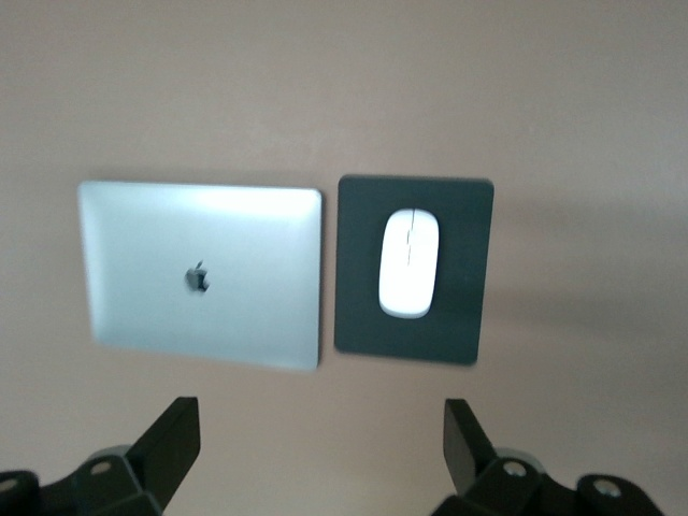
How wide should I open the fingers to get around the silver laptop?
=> 21.1 centimeters
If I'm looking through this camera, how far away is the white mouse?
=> 43.6 centimeters
